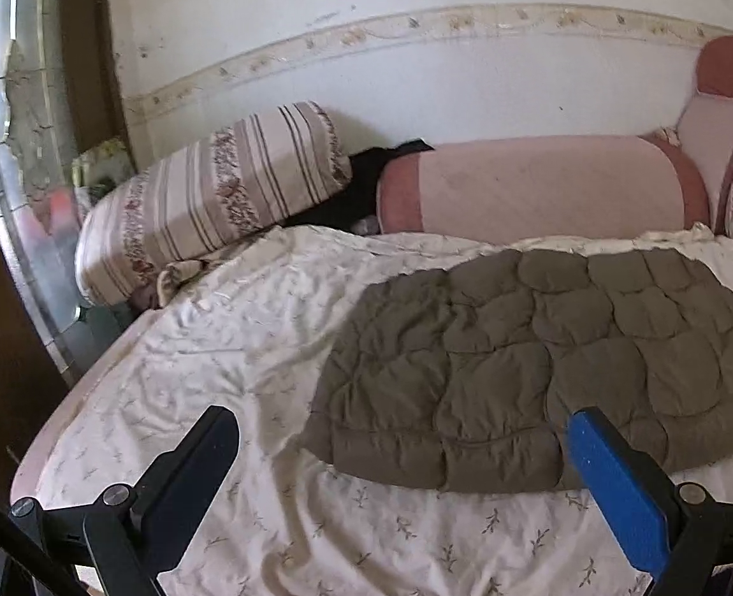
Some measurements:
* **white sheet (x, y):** (253, 354)
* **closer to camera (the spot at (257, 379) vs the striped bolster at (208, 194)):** The spot at (257, 379).
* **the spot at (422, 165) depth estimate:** 875 millimetres.
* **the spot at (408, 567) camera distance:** 269 millimetres.
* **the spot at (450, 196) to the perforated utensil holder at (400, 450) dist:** Not in the image.
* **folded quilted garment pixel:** (552, 373)
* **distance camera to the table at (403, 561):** No table in view.
